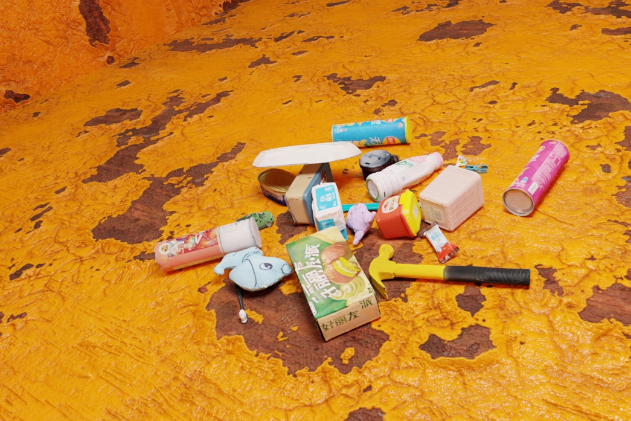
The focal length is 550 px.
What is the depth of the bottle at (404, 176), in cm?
130.8
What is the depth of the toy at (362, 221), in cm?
119.5
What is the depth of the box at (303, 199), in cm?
129.3
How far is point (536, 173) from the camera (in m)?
1.159
